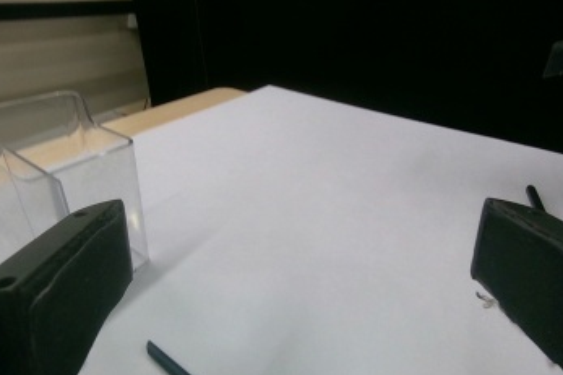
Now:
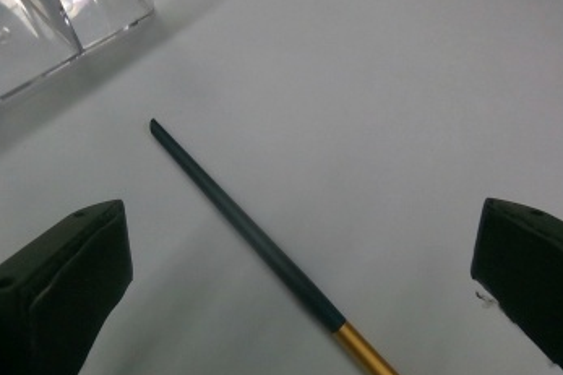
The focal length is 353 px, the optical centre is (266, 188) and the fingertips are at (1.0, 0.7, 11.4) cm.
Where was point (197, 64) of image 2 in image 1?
[183, 292]
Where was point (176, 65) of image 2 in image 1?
[166, 296]
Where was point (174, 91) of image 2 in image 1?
[166, 316]
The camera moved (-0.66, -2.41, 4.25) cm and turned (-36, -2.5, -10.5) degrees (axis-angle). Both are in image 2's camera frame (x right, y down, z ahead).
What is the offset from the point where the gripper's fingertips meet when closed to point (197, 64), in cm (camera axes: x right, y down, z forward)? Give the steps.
In image 1: (183, 292)
Lens distortion: small, but the shift is too small to rely on once the turn is undone
Estimated depth: about 16.4 cm
Right of the camera = (x - centre x) * depth / focal length = (197 - 266) * 16.4 / 353 = -3.2 cm
Down from the camera = (y - centre y) * depth / focal length = (64 - 188) * 16.4 / 353 = -5.8 cm
From the fingertips = (right, down, depth) - fingertips = (-3.2, -5.8, 16.4) - (1.0, 0.7, 11.4) = (-4.2, -6.5, 5.0) cm
If I closed now, would that point be between the fingertips? no
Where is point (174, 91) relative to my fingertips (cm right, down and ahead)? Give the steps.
In image 1: (166, 316)
Lens distortion: small
With the camera's turn undone = (166, 316) rotated by (36, 2.5, 10.5) degrees = (183, 68)
Shift in y = 68 - 91 = -23 px
Pixels from centre = 68 - 188 = -120 px
Depth = (focal length * move down - pixels from centre * move ahead) / shift = (353 * (-2.41) - (-120) * 4.25) / (-23) = (-850.73 - (-510)) / (-23) = -340.73 / (-23) = 14.8 cm
Right of the camera = (x - centre x) * depth / focal length = (174 - 266) * 14.8 / 353 = -3.9 cm
Down from the camera = (y - centre y) * depth / focal length = (91 - 188) * 14.8 / 353 = -4.1 cm
From the fingertips = (right, down, depth) - fingertips = (-3.9, -4.1, 14.8) - (1.0, 0.7, 11.4) = (-4.9, -4.8, 3.4) cm
If I closed now, would that point be between the fingertips? no
